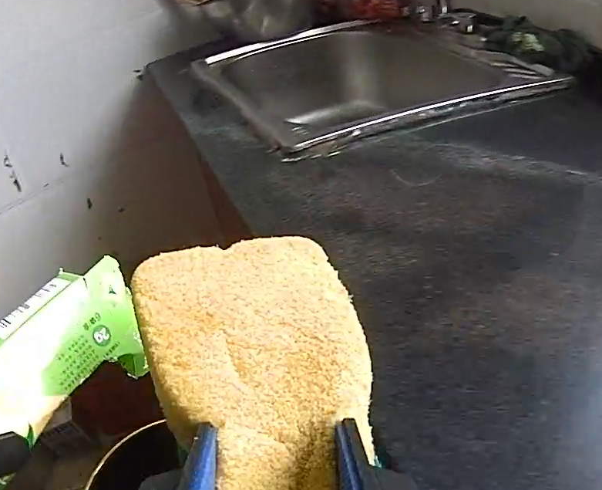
Operator: How far from the camera would you say the spot at pixel <359, 369> is in cm? Format: JSON
Robot: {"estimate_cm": 12.7}
Operator: Tell me if the yellow sponge at <260, 371> is nearer to the camera than 5.9 cm. Format: JSON
Robot: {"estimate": false}
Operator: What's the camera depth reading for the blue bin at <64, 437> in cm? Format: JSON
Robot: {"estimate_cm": null}
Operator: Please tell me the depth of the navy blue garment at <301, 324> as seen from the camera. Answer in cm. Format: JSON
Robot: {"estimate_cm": null}
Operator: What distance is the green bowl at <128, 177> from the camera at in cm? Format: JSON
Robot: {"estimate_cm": null}
